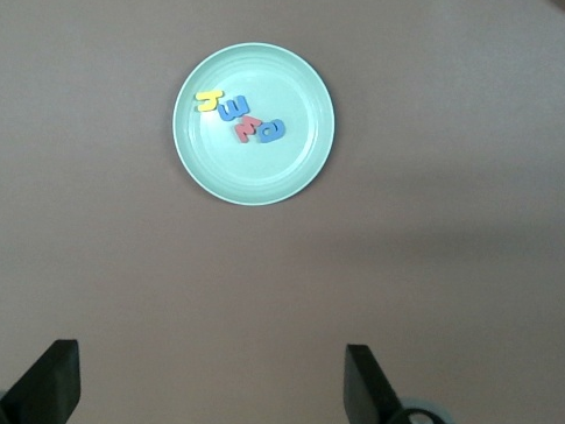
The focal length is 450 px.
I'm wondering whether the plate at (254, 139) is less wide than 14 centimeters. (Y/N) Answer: N
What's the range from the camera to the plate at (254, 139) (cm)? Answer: 58.1
